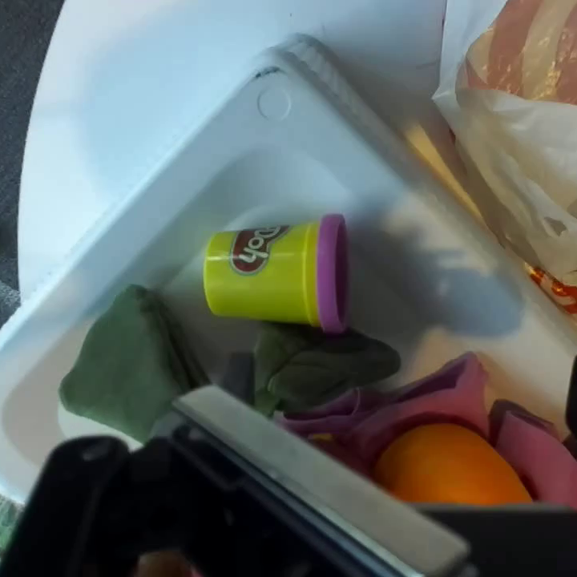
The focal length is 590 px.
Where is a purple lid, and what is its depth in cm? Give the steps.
Position in the image: (334, 274)
Endpoints: (332, 214), (332, 332)
Apparent size = 332 − 214 = 118 px
Real size ≈ 4.9 cm
Depth = focal length × real size / apparent size = 590 × 4.9 / 118 = 24.5 cm
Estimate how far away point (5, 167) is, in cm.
115.0
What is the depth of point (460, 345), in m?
0.28
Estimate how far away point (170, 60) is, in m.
0.39
